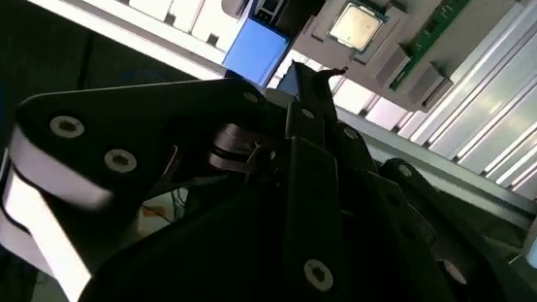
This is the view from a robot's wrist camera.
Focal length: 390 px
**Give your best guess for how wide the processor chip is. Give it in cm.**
3.2

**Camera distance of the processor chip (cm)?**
30.6

